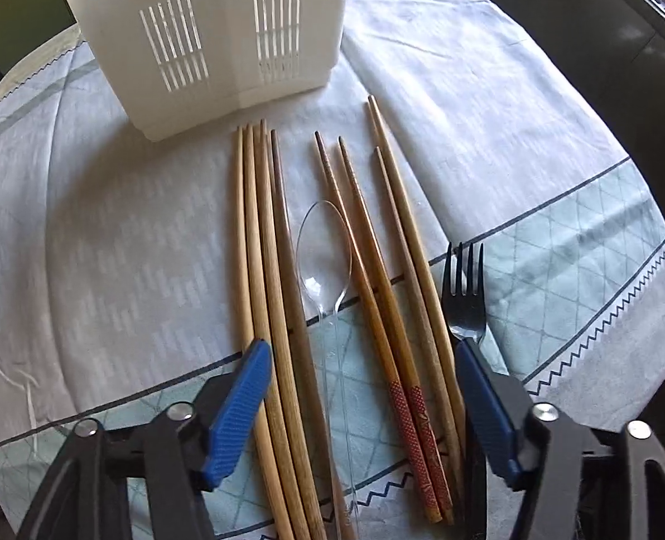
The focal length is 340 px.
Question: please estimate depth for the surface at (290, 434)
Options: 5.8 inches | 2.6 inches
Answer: 5.8 inches

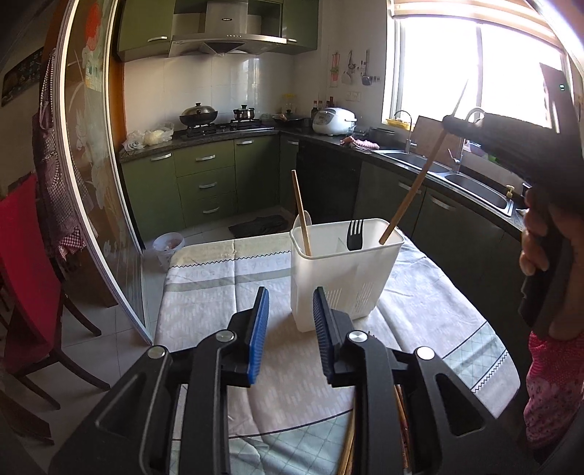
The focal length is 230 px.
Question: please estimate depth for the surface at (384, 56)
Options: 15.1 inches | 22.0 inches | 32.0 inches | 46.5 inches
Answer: 46.5 inches

